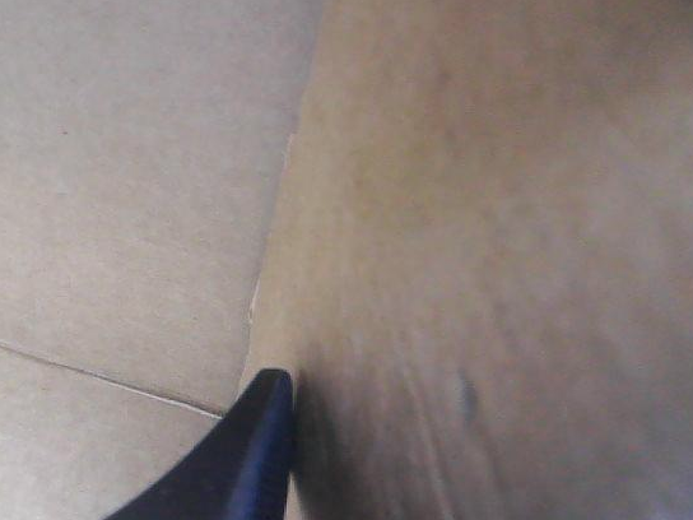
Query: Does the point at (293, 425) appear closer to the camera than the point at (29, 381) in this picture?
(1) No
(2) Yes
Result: 2
